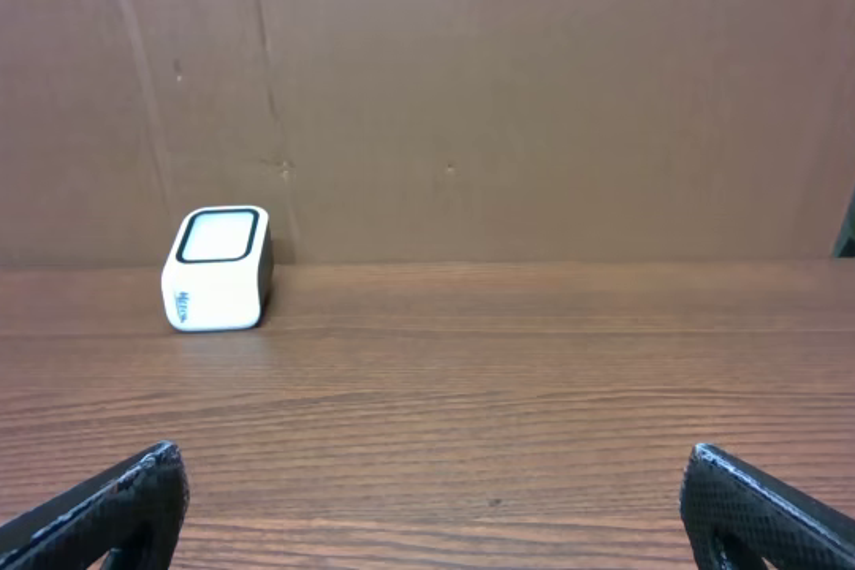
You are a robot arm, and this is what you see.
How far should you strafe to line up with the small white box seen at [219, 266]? The horizontal offset in the image from the tool tip to the small white box seen at [219, 266] is 20.3 centimeters left.
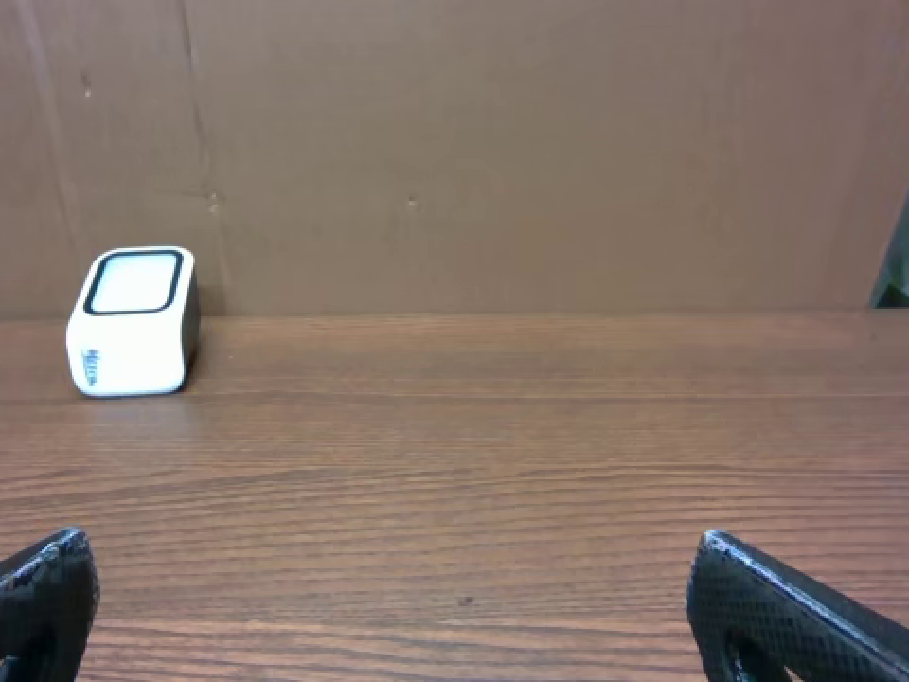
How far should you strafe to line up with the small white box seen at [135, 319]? The horizontal offset in the image from the tool tip to the small white box seen at [135, 319] is 20.3 centimeters left.
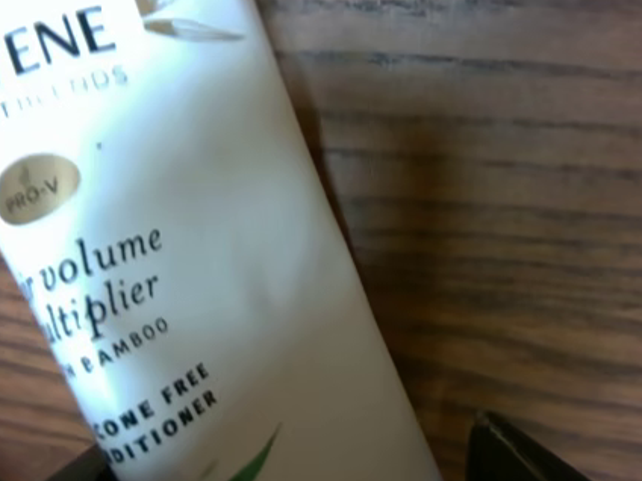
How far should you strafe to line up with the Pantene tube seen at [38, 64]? The horizontal offset in the image from the tool tip to the Pantene tube seen at [38, 64] is 3.2 centimeters left.
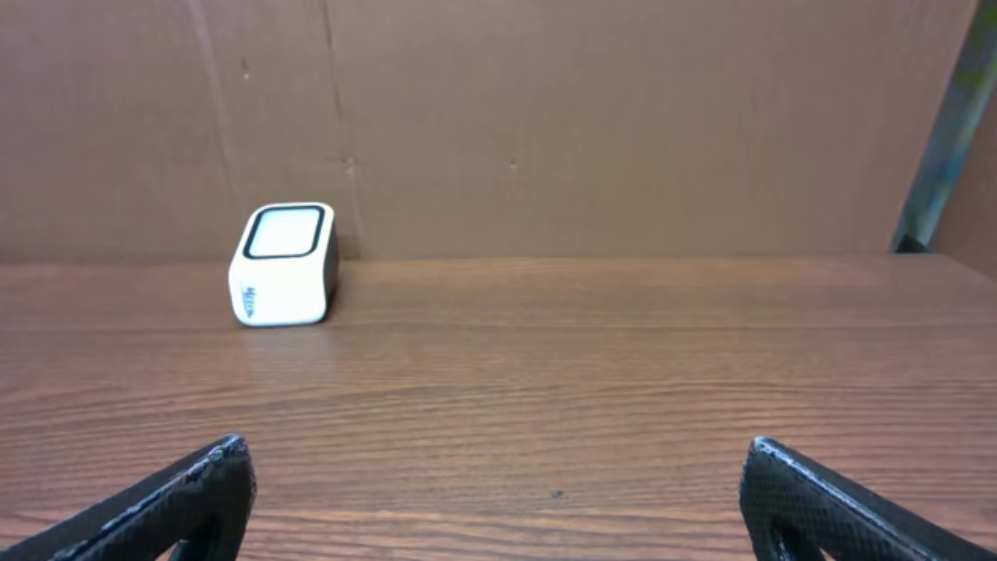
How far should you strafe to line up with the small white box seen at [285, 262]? The horizontal offset in the image from the tool tip to the small white box seen at [285, 262] is 20.3 centimeters left.
